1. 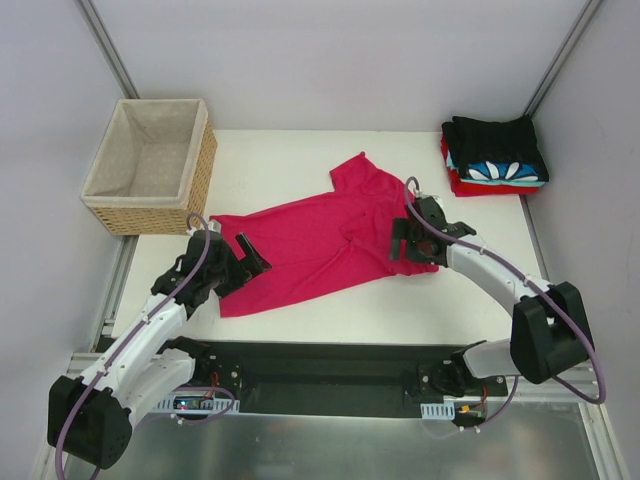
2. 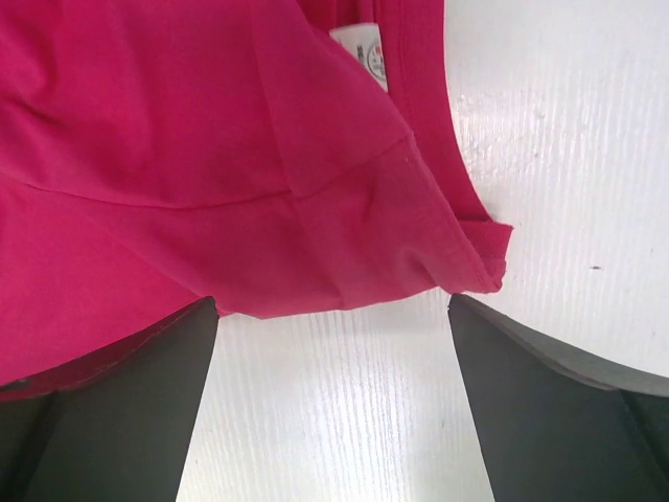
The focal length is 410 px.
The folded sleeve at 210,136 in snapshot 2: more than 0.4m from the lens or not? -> no
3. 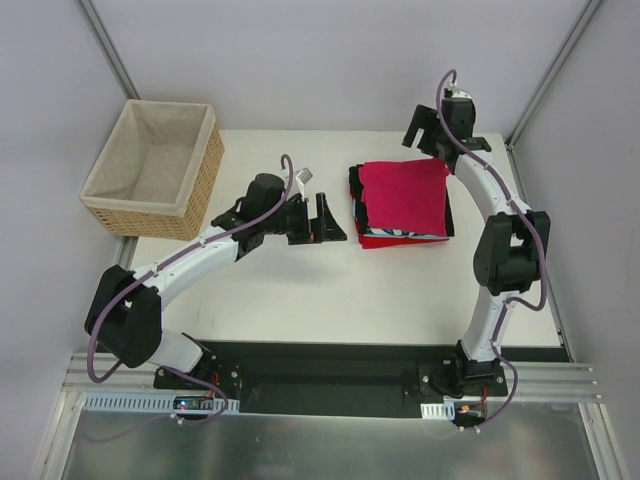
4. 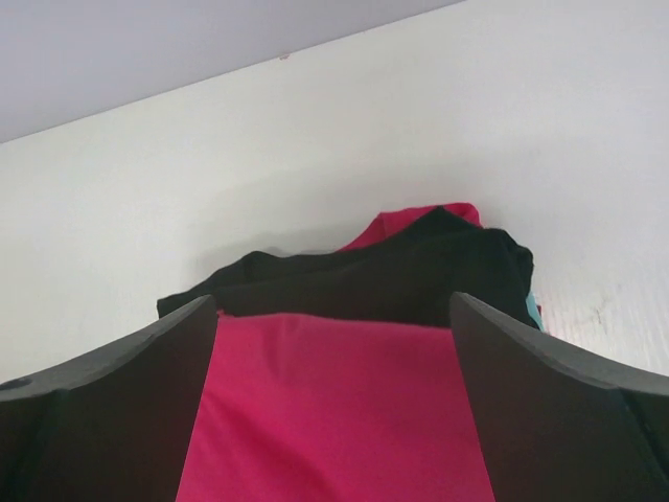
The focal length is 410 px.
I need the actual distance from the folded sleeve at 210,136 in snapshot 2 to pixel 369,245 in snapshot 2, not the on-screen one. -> The distance is about 0.087m.
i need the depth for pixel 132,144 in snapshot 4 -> 0.403m or so.
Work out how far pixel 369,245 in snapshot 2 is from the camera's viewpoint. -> I'd estimate 0.191m.
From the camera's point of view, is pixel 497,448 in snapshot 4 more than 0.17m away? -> no
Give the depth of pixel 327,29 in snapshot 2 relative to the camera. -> It's about 0.167m away.
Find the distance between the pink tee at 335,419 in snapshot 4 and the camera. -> Roughly 0.206m.
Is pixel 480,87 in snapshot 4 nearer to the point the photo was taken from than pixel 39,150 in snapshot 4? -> yes
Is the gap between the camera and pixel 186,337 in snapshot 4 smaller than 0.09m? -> no
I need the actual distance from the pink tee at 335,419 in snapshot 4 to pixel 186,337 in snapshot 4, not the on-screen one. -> They're about 0.113m apart.
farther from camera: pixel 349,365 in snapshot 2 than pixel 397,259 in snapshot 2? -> yes
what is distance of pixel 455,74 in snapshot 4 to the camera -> I'd estimate 0.319m.
